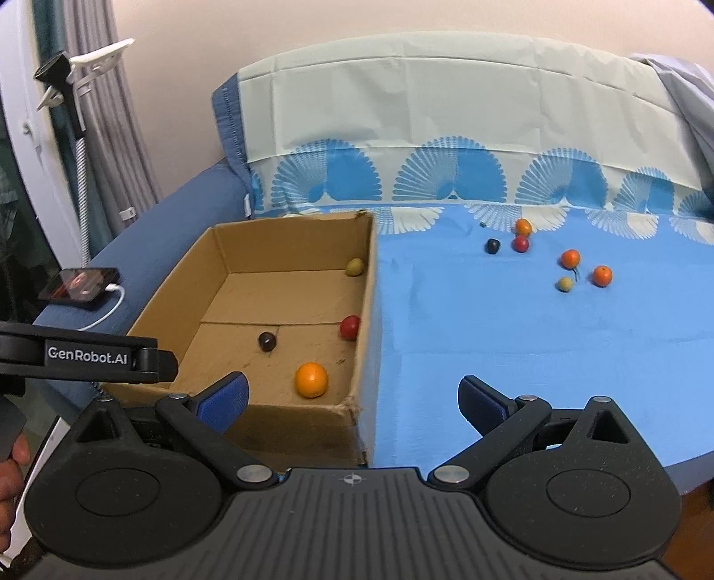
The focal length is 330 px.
[request] In the actual world, the point at column 126, row 60 is how far from the point at column 494, row 157?
[1] 63.5 centimetres [2] 423.6 centimetres [3] 225.1 centimetres [4] 119.6 centimetres
[reply] 4
[request] In the actual world, the point at column 489, row 313 is how far from the point at column 356, row 297?
[1] 34.2 centimetres [2] 20.2 centimetres
[reply] 2
[request] In the actual world, the point at column 283, row 44 is how far from the point at column 446, row 162?
[1] 55.3 centimetres [2] 31.5 centimetres [3] 97.1 centimetres
[reply] 1
[request] Would you say the point at column 283, row 44 lies more than 45 centimetres from where the camera is?
[1] No [2] Yes
[reply] 2
[request] Estimate the camera's range to the point at column 446, row 162.
[1] 35.2 centimetres [2] 143.4 centimetres [3] 71.0 centimetres
[reply] 3
[request] For my depth test, please say which of the point at column 305, row 335 and the point at column 494, row 157 is the farther object.
[1] the point at column 305, row 335 [2] the point at column 494, row 157
[reply] 2
[request] please estimate depth for the point at column 126, row 60
[1] 72.7 centimetres [2] 154.4 centimetres
[reply] 1
[request] Let me know the depth of the point at column 489, row 313.
[1] 25.2 centimetres [2] 13.4 centimetres [3] 47.2 centimetres [4] 7.2 centimetres
[reply] 3
